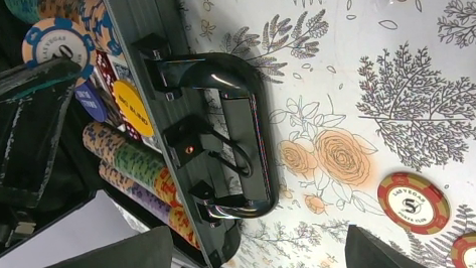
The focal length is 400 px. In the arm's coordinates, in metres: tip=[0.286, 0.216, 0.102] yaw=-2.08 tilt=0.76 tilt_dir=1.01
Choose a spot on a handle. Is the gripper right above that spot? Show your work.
Handle: pixel (222, 72)
Going straight down, the gripper lands at: (385, 122)
Gap right in the picture ≈ -0.091 m
Gap up in the picture ≈ -0.001 m
Picture right, in the arm's axes = (cos(yaw), sin(yaw)) = (cos(-2.08), sin(-2.08)) = (-0.487, -0.873)
Picture up, in the arm's axes = (-sin(yaw), cos(yaw)) = (0.873, -0.487)
Move = gap right × picture right + gap up × picture up = -0.091 × (-0.487, -0.873) + (-0.001) × (0.873, -0.487) = (0.043, 0.080) m
New position = tip + move = (0.286, 0.216) + (0.043, 0.080) = (0.329, 0.296) m
Length of the move = √(0.043² + 0.080²) = 0.091 m
Lined up (within 0.02 m)? 0.091 ≥ 0.02, so no
